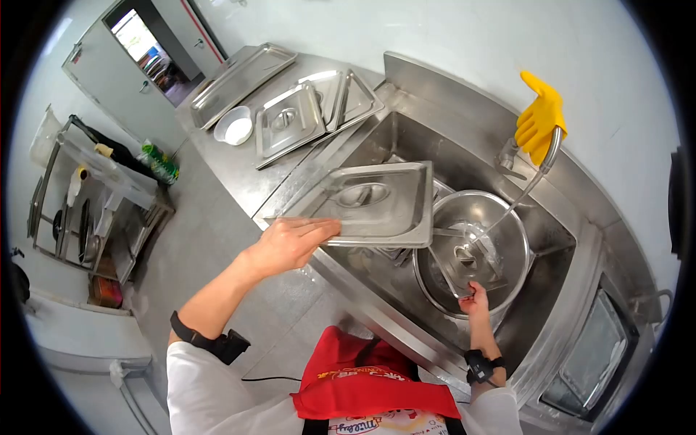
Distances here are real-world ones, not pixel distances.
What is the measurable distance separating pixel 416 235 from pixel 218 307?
0.911 ft

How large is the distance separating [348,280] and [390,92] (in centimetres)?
67.3

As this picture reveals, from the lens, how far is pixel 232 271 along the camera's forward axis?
273 millimetres

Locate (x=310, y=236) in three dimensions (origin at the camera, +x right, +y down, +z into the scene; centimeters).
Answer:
(-4.5, 3.9, 27.6)

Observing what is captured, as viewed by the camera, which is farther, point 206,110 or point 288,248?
point 206,110

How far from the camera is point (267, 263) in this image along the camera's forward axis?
0.270 metres

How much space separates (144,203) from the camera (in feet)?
4.550

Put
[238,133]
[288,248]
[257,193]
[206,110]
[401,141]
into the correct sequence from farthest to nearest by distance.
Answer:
[206,110] → [401,141] → [238,133] → [257,193] → [288,248]

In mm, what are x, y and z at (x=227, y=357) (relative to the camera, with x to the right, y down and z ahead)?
(-181, 231, 242)

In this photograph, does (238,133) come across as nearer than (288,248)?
No

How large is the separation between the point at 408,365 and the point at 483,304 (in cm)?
24.5

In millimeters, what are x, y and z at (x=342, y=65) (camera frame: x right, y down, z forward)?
(-18, -553, 761)

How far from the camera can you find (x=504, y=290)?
614mm

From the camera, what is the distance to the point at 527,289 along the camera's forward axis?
0.602 m

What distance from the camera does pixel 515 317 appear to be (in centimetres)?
57.3

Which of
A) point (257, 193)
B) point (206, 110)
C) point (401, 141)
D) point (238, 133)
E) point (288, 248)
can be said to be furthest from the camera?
point (206, 110)

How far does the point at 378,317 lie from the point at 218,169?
0.754 meters

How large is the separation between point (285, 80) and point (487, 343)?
1.199 metres

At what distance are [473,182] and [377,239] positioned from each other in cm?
64.2

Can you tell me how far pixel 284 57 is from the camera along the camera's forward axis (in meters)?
1.037

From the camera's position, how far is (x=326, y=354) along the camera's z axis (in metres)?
0.535

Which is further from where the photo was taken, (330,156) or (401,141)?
(401,141)

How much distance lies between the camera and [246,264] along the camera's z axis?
10.86 inches
